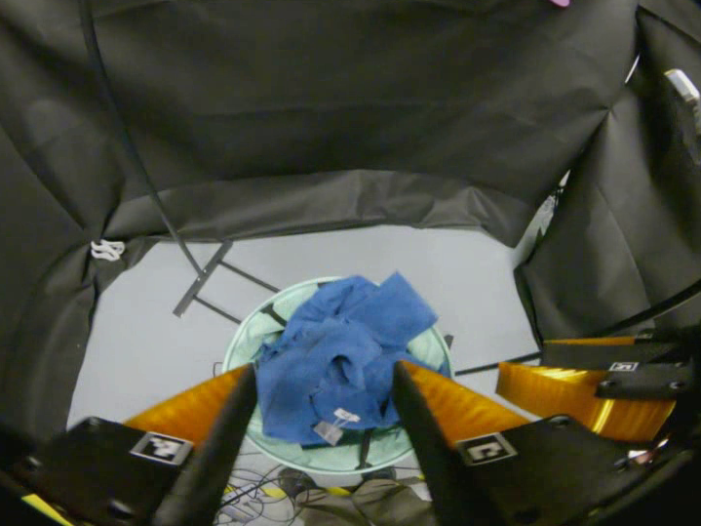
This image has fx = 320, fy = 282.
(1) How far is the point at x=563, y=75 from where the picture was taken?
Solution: 48.1 centimeters.
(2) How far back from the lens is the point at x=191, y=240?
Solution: 104.4 centimeters.
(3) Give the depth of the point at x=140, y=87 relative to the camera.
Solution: 44.6 centimeters.
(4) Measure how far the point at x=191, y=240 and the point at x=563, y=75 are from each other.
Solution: 131.3 centimeters.
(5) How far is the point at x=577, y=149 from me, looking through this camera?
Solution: 68.6 centimeters.
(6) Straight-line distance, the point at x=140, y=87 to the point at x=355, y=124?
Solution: 52.6 centimeters.
